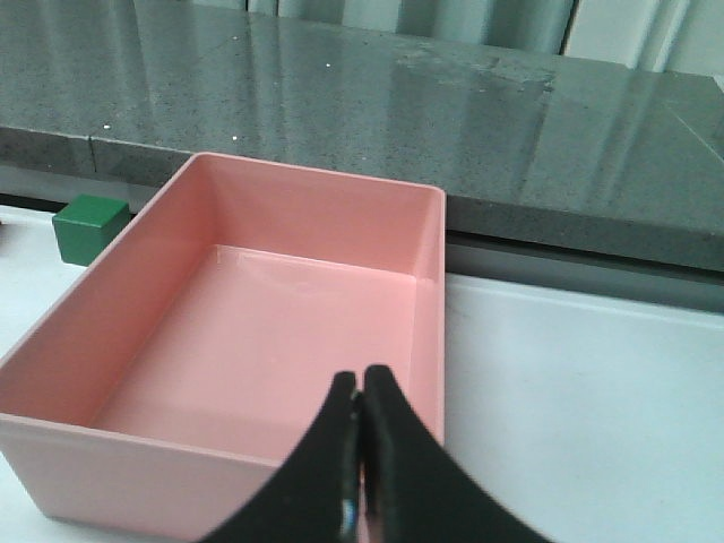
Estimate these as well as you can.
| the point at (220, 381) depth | 0.432 metres |
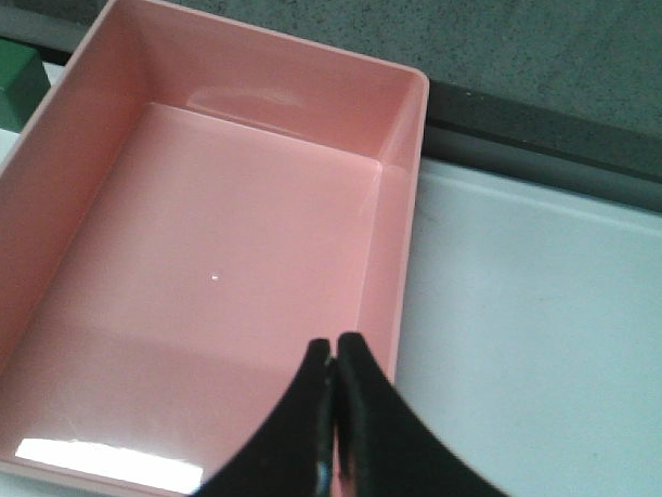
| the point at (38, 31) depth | 0.440 metres |
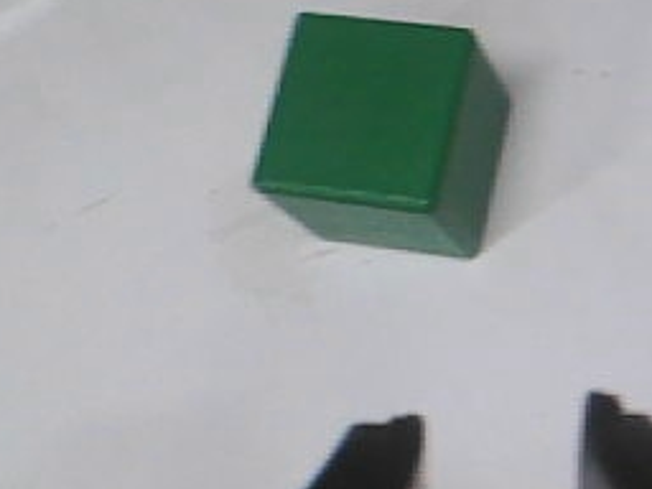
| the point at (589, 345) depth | 0.323 metres |
